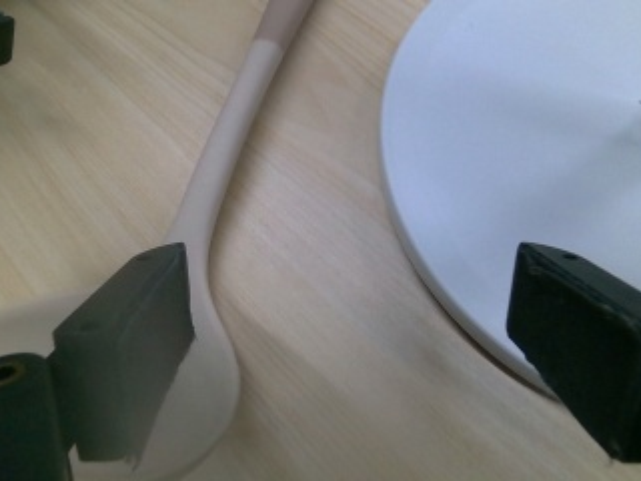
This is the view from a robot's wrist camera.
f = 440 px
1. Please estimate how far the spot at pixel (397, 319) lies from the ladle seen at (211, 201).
Somewhere around 8.3 cm.
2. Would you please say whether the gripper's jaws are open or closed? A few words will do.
They are open
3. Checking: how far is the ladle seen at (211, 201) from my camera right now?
That's 16.8 cm.
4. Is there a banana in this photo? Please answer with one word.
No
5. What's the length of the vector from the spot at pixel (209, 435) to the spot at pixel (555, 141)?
~16.1 cm
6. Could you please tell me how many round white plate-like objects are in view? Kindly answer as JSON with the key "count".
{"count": 1}
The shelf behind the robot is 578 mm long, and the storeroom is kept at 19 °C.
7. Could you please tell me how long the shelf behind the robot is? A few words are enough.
578 mm long
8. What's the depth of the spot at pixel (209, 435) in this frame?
About 14.5 cm from the camera.
